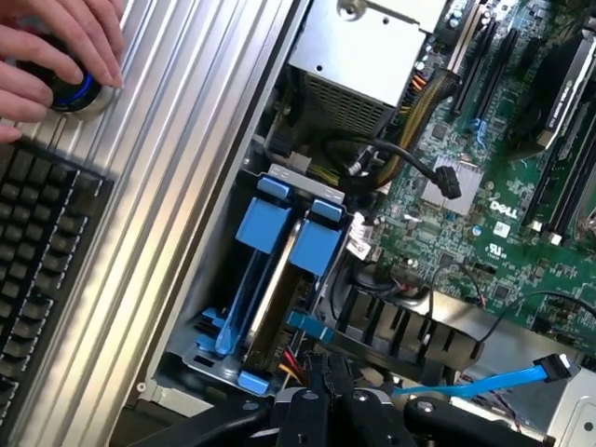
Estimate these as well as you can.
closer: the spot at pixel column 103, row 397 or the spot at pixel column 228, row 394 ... spot at pixel column 228, row 394
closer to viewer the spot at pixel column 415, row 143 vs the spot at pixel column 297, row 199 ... spot at pixel column 297, row 199
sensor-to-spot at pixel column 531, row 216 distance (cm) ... 32.8
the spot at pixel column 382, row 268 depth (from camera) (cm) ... 34.1
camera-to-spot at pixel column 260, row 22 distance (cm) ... 36.8
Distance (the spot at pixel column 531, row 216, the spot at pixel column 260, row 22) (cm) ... 32.0
